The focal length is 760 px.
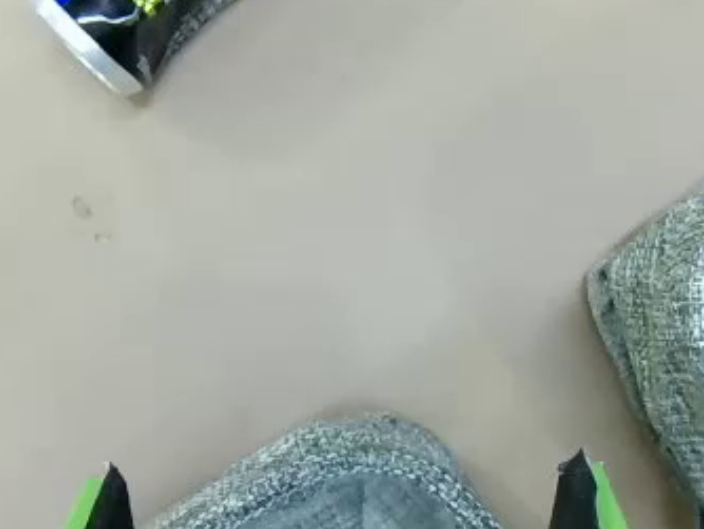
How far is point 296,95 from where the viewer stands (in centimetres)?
25.4

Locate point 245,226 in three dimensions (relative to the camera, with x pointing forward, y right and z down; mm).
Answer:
(249, -35, -13)

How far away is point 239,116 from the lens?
0.255 metres

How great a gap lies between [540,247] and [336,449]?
3.93 inches

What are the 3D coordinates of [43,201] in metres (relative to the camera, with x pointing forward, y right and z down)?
(0.257, -0.110, -0.023)

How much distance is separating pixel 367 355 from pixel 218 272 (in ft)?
0.183

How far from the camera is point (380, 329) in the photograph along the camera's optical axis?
241 millimetres

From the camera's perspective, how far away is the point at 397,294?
9.53 inches

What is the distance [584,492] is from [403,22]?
18.0cm

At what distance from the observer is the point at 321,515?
225 mm

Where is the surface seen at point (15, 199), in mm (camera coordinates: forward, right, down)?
(258, -121, -24)

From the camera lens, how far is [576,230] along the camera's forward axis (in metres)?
0.239

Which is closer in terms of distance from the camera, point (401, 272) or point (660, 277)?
point (660, 277)

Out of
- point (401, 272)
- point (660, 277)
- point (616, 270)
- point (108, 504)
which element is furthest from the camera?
point (401, 272)

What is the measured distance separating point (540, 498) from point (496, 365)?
0.146ft

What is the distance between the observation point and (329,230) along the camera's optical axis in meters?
0.247

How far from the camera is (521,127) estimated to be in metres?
0.246

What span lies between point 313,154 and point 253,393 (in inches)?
3.15

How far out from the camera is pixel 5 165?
0.260 meters

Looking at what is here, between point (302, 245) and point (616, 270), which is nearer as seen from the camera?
point (616, 270)

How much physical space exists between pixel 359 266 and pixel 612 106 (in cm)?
10.1

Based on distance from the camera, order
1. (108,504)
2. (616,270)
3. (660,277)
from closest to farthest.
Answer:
(108,504) < (660,277) < (616,270)

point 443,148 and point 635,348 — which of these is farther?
point 443,148
